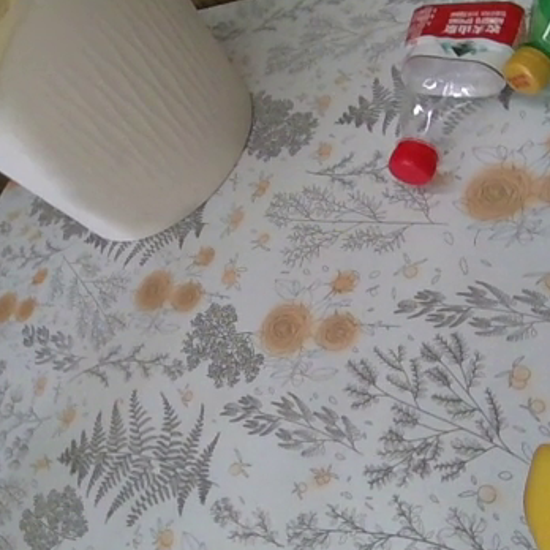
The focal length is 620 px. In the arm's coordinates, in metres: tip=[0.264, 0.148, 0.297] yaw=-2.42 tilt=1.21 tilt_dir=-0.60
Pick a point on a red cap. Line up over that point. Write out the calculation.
Red cap: pixel (414, 161)
Spot straight below the gripper: below the image
Gap right in the image ≈ 0.011 m
Gap up in the image ≈ 0.278 m
Image right, in the arm's axes = (cos(yaw), sin(yaw)) = (cos(-2.42), sin(-2.42)) = (-0.751, -0.661)
Image up, in the arm's axes = (-sin(yaw), cos(yaw)) = (0.661, -0.751)
Move = gap right · image right + gap up · image up = 0.011 · (-0.751, -0.661) + 0.278 · (0.661, -0.751) = (0.175, -0.216) m
Target = tip + move = (0.264, 0.148) + (0.175, -0.216) = (0.439, -0.068) m
Length of the move = √(0.175² + (-0.216)²) = 0.278 m
Lined up already (within 0.02 m)? 0.278 ≥ 0.02, so no
